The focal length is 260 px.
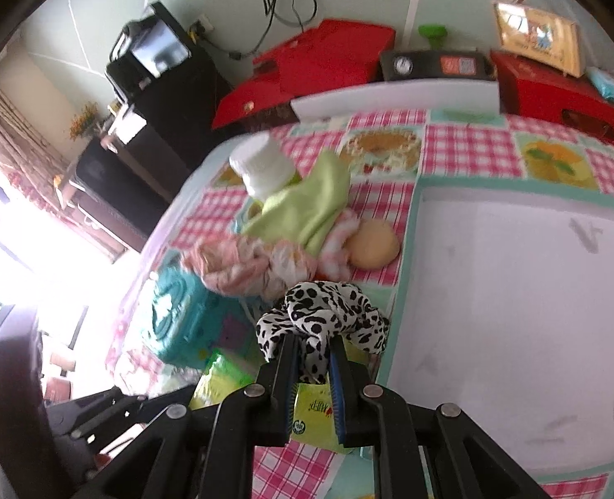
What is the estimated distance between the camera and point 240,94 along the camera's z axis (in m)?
0.609

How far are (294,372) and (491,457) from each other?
7.5 cm

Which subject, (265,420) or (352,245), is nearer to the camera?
(265,420)

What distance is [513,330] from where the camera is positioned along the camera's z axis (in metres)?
0.129

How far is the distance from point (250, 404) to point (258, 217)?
6.87 inches

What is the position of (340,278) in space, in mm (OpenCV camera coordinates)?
(26, 23, 200)

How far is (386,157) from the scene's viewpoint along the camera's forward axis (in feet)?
0.955

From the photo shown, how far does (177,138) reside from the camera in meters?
0.619

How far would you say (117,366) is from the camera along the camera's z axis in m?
0.302

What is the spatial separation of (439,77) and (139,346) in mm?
627

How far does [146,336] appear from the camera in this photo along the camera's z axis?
171 mm

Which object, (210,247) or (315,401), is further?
(210,247)

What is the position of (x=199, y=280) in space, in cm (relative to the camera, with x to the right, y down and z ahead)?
(-8.0, 2.2, 17.7)

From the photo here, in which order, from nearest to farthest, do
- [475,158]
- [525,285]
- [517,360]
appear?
1. [517,360]
2. [525,285]
3. [475,158]

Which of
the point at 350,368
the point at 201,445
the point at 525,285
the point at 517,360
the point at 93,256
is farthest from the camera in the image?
the point at 93,256

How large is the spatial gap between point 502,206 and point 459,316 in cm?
12.0

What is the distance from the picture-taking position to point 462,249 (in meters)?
0.183

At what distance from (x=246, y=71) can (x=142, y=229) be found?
0.631 m

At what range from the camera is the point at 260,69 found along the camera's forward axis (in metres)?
0.593

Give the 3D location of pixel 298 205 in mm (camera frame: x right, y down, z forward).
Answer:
(-7, -37, 217)

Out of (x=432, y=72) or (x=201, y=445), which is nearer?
(x=201, y=445)

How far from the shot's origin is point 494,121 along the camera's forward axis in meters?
0.248

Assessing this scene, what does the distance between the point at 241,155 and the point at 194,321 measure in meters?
0.161
